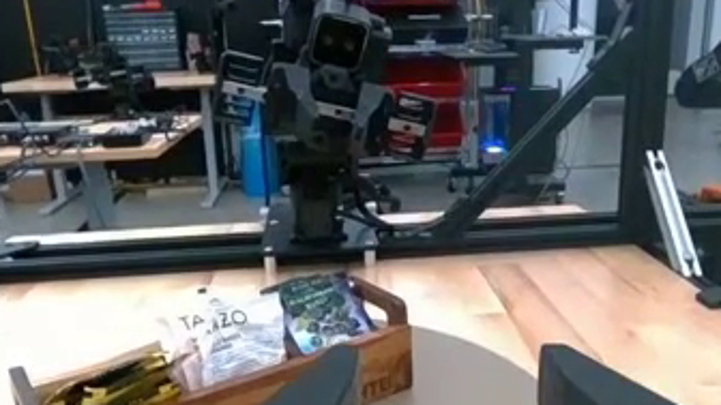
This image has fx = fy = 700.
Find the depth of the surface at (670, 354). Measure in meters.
0.520m
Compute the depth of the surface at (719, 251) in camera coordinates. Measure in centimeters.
78.0cm
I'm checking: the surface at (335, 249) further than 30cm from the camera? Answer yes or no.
yes
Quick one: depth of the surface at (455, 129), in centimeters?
459.2cm
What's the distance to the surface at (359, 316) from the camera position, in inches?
19.6in
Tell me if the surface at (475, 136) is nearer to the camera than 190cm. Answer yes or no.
no
